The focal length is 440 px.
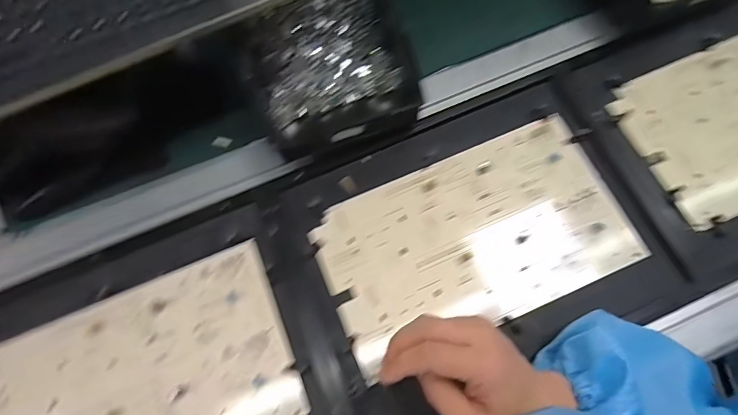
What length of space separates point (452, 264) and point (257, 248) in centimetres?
19.6

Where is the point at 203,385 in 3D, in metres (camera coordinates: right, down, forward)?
(-0.149, 0.161, 0.403)

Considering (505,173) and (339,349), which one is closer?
(339,349)

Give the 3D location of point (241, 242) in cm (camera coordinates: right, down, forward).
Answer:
(-12.8, 3.5, 44.9)

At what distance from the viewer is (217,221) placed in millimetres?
454

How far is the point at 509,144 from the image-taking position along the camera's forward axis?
0.462 metres

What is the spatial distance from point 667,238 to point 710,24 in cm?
27.4

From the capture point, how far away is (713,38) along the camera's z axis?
0.494 meters

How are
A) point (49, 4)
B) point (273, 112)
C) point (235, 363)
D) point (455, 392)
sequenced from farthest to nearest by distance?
point (273, 112)
point (235, 363)
point (49, 4)
point (455, 392)

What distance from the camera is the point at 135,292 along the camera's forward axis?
1.429 feet

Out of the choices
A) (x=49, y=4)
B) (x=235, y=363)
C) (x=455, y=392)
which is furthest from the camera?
(x=235, y=363)

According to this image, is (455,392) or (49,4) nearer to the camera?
(455,392)

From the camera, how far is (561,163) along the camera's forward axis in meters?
0.449

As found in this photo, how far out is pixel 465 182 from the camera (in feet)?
1.481

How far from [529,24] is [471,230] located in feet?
1.128

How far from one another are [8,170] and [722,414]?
2.131 ft

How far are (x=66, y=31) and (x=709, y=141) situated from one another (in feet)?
1.955

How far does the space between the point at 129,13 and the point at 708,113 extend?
21.99 inches

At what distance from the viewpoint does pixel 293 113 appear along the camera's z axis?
0.462 metres

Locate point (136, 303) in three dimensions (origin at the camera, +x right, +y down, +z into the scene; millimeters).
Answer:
(-223, 92, 432)

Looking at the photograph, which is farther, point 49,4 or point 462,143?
point 462,143

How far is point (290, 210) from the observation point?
0.450m

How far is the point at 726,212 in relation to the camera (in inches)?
16.37
